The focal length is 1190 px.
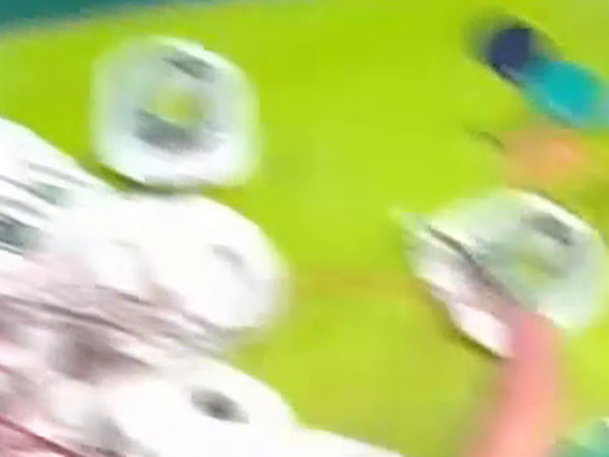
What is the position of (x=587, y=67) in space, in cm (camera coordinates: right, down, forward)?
(10.6, -6.1, 45.8)

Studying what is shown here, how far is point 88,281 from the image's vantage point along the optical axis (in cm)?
34.5

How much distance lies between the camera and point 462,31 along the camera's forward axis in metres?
0.46

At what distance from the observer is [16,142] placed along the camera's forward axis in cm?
38.6

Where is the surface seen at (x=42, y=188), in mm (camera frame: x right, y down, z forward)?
(-84, -13, 376)

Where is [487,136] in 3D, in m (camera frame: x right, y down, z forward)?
(0.065, -0.033, 0.434)

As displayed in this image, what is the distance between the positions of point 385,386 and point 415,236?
2.23 inches

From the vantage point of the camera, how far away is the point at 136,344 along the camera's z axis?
347 millimetres

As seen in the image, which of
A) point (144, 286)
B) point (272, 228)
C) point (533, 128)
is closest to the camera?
point (144, 286)

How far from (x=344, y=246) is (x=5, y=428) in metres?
0.13

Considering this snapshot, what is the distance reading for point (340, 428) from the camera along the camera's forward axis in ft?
1.17

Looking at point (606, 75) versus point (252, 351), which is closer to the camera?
point (252, 351)

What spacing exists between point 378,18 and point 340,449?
0.606ft

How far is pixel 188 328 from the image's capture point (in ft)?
1.16

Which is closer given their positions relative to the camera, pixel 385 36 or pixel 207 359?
pixel 207 359

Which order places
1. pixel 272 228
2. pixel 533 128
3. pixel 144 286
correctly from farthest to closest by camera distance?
pixel 533 128, pixel 272 228, pixel 144 286

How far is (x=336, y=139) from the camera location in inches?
16.77

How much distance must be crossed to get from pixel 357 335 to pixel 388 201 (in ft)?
0.19

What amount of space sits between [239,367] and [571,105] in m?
0.17

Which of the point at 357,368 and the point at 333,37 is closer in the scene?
the point at 357,368

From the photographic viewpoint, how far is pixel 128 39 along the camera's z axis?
43.0cm

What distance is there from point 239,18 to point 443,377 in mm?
165

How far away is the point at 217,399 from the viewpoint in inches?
13.75
